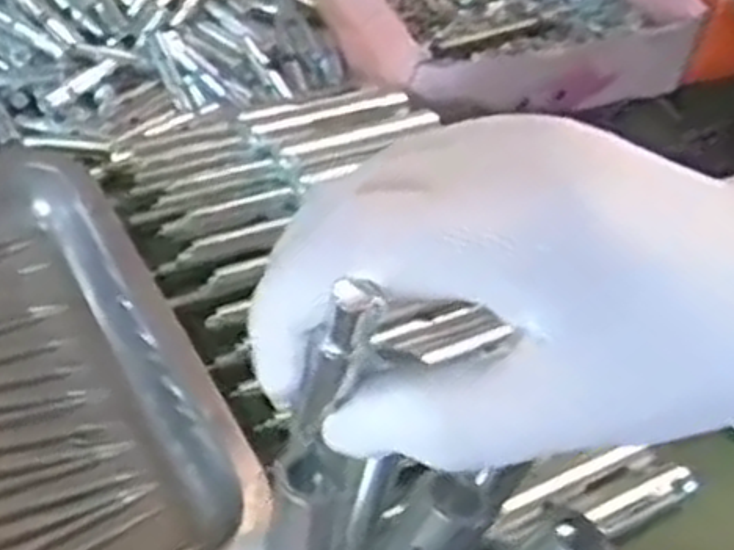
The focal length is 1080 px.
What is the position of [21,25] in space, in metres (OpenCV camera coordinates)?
(-0.190, -0.139, 0.573)

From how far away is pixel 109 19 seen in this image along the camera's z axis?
0.611 m

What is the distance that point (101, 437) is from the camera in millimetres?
463

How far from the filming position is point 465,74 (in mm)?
592

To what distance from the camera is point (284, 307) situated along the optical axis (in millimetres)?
242

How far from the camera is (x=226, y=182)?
21.09 inches

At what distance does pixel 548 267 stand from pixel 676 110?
0.464 metres

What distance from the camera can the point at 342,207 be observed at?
238mm

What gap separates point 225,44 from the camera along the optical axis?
63.1 centimetres

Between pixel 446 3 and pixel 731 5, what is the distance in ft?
0.498

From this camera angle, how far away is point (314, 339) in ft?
0.786

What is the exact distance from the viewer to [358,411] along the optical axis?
252mm

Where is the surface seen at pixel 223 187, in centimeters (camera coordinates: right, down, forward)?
(-7.2, -4.3, 53.4)

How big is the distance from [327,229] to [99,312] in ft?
0.959

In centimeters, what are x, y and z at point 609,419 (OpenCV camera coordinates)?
(5.0, 3.1, 25.3)

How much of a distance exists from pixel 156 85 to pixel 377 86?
122 millimetres

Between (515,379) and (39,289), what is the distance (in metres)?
0.329
